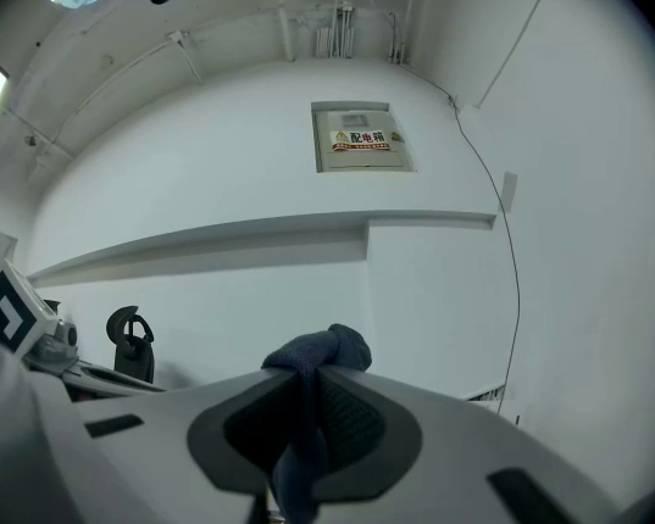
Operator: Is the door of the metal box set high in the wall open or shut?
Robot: Shut
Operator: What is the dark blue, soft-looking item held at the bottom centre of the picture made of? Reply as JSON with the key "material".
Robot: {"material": "fabric"}
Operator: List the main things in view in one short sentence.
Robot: There are white walls, an electrical box with a warning label, a hanging cable, ceiling pipes, a black object at the left, and a gripper holding a dark blue cloth.
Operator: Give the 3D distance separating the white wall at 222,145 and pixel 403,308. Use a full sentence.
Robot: The 3D distance between the white wall at 222,145 and pixel 403,308 comes to 1149 millimeters.
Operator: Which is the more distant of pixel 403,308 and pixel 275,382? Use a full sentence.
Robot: Of pixel 403,308 and pixel 275,382, the one farther from the camera is pixel 403,308.
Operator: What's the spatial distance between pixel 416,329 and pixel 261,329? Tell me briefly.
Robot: Straight-line distance, pixel 416,329 to pixel 261,329: 634 millimeters.
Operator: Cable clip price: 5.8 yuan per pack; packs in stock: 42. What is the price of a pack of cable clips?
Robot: 5.8 yuan per pack
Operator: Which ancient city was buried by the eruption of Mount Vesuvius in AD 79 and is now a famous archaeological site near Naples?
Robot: The city was Pompeii.
